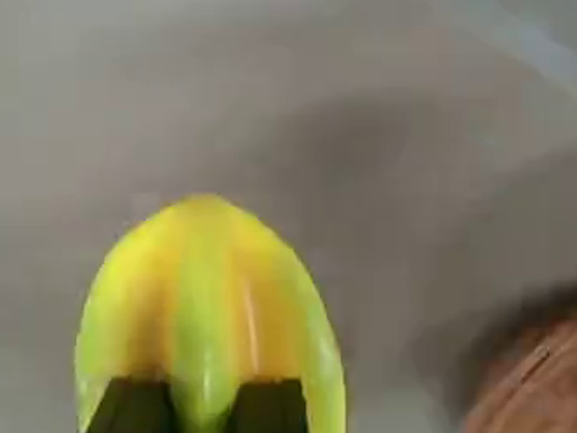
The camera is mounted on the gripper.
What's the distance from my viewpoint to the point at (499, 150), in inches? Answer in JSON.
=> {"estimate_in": 16.0}
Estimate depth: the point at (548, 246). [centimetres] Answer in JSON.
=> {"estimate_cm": 43.3}
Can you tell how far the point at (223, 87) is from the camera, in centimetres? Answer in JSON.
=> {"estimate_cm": 38.7}
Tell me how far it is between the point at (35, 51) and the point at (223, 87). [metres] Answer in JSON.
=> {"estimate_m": 0.110}
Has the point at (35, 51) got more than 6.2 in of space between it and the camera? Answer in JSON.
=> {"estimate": true}
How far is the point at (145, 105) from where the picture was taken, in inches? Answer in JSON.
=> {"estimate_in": 15.4}
